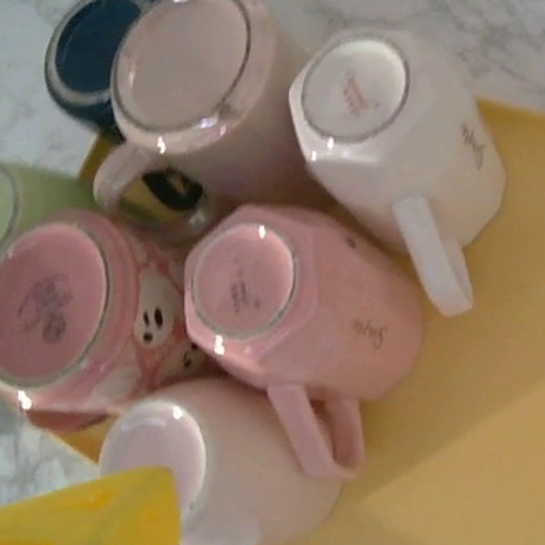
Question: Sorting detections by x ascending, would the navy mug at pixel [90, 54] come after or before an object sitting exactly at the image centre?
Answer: Before.

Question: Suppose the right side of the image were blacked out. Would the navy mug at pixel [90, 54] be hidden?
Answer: No.

